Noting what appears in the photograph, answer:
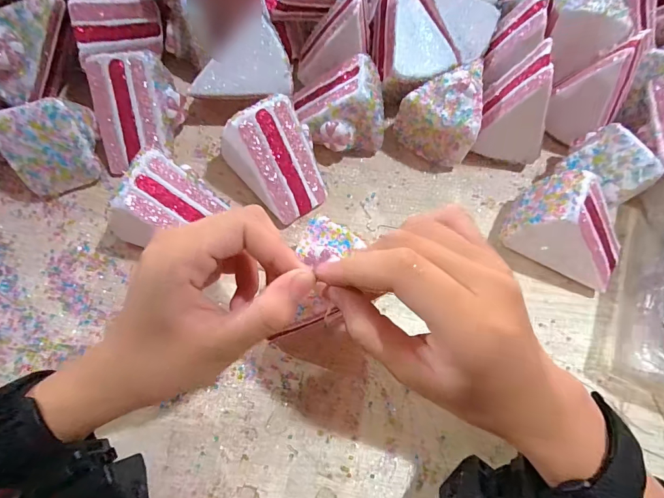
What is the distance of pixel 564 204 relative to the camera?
277mm

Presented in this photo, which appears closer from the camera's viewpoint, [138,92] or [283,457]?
[283,457]

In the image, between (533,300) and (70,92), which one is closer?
(533,300)

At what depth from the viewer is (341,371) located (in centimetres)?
26.8

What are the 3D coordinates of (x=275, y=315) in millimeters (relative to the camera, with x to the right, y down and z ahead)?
(-25, 30, 169)

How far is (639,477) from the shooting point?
0.19 meters

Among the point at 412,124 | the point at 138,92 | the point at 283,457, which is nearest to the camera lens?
the point at 283,457

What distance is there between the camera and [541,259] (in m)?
0.31

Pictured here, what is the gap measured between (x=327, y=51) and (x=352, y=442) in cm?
30.2

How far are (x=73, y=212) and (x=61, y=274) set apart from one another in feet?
0.18

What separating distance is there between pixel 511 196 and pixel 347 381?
0.708 ft

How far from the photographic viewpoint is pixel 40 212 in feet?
0.96

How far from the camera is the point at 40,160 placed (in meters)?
0.27

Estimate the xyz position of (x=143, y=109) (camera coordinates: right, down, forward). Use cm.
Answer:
(-14.8, -10.8, 29.8)

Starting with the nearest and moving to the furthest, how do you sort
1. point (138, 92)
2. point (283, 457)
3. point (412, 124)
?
1. point (283, 457)
2. point (138, 92)
3. point (412, 124)

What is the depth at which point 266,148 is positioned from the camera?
28.2 centimetres

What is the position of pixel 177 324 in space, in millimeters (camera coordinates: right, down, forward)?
(-68, 34, 166)

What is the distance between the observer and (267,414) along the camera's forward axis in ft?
0.82

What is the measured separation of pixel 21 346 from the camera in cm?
24.9

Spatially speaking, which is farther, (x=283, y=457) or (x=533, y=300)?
(x=533, y=300)

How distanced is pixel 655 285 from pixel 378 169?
234 mm

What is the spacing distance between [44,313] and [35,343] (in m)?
0.02

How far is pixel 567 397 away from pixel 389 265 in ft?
0.36
